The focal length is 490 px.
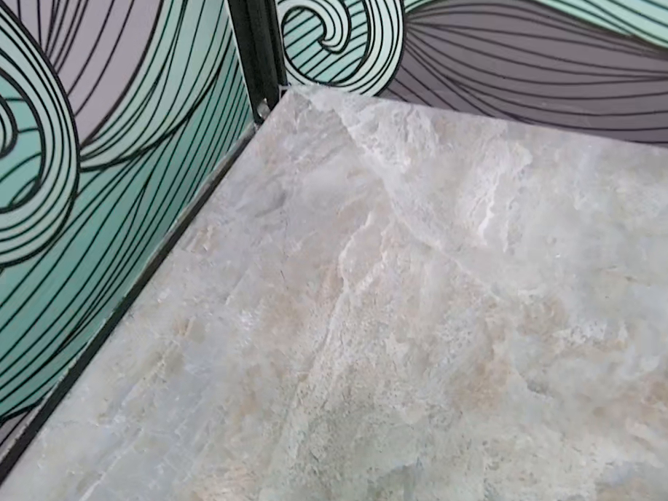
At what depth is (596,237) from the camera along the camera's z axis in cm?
32.9

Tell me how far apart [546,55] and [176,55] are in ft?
0.949

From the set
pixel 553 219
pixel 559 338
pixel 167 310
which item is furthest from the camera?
pixel 553 219

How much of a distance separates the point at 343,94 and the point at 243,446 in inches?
12.38

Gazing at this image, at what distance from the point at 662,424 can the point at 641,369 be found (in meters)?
0.032

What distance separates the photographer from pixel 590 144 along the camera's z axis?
39.4 centimetres

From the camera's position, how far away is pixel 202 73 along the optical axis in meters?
0.445

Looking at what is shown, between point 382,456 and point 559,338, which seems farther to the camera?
point 559,338

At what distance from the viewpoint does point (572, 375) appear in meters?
0.261

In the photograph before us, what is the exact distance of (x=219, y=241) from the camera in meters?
0.354

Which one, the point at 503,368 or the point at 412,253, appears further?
the point at 412,253

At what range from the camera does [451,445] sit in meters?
0.241

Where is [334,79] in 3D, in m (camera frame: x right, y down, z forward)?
(0.003, -0.147, 0.500)

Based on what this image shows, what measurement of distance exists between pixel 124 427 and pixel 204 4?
1.045 feet

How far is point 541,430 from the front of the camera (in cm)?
24.2

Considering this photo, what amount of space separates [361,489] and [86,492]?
0.139 metres

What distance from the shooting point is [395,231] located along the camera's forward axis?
0.348m

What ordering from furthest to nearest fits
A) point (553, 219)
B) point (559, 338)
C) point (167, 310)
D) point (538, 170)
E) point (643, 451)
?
point (538, 170) → point (553, 219) → point (167, 310) → point (559, 338) → point (643, 451)

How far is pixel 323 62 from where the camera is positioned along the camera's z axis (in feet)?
1.623

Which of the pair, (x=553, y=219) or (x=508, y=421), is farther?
(x=553, y=219)

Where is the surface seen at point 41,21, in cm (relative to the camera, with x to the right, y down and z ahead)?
(-16.0, -11.4, 30.7)

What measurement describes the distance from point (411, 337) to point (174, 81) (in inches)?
10.61

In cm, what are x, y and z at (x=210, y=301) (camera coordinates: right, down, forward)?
(-7.8, 3.3, 31.9)
